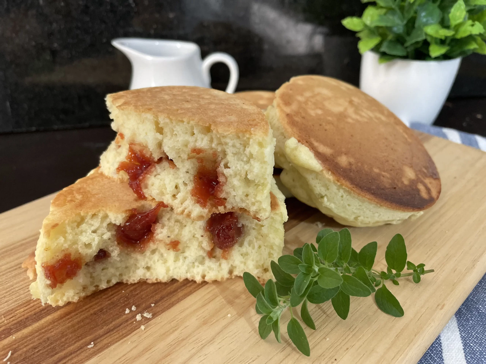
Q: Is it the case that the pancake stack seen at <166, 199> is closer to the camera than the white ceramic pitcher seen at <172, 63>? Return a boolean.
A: True
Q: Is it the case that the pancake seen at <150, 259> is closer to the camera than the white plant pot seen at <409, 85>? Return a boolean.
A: True
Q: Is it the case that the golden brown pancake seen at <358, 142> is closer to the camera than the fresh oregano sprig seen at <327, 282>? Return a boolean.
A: False
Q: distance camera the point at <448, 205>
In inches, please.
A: About 9.1in.
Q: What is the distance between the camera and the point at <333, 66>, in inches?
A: It's 15.2in away.
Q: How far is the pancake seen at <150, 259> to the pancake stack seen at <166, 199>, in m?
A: ~0.029m
